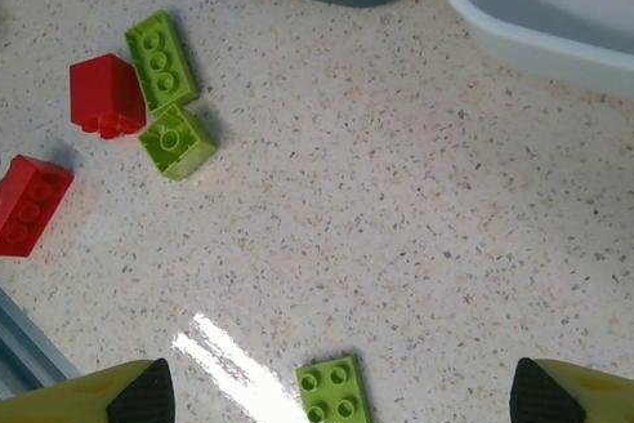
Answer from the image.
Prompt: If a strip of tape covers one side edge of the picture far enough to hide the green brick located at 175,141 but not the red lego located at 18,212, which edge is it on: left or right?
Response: right

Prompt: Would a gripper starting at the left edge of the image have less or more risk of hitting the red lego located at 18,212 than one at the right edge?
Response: more

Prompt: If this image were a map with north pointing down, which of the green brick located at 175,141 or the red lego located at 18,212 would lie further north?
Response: the red lego

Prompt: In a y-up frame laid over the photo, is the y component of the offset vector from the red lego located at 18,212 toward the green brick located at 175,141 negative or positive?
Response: positive

